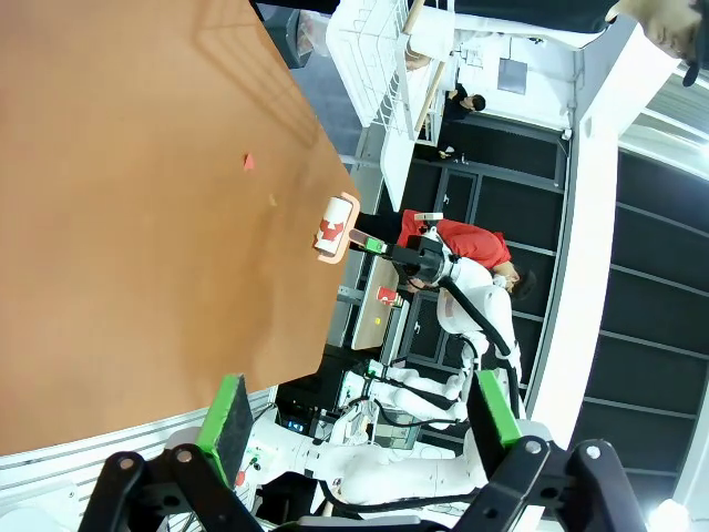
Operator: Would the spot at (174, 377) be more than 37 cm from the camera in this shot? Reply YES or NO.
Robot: YES.
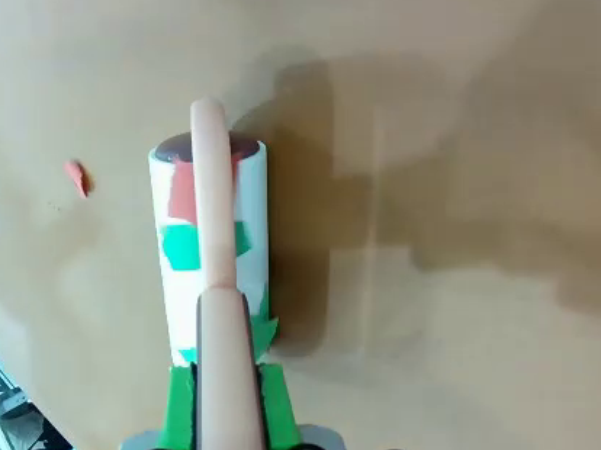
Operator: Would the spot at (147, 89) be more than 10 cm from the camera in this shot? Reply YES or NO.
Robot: YES.
